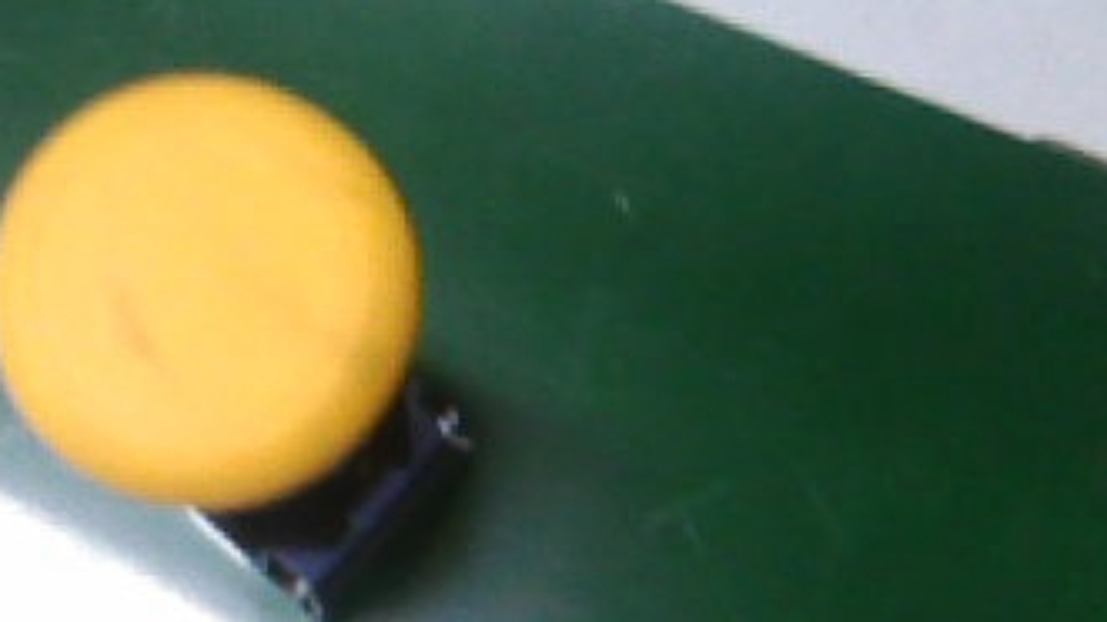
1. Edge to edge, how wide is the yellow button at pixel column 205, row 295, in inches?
Roughly 1.4 in.
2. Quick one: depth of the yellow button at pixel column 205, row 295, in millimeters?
Roughly 128 mm.
